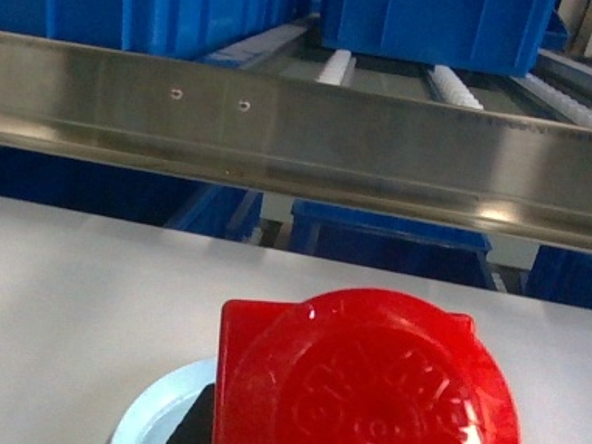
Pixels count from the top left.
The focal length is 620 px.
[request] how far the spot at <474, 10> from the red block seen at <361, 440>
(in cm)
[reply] 96.0 cm.
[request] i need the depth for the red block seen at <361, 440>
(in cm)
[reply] 6.2 cm.
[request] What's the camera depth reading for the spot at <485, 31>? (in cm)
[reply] 94.1 cm.
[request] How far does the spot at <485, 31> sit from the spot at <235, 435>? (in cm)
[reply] 96.8 cm.
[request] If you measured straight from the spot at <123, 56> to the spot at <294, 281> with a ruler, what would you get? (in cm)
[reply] 24.1 cm.
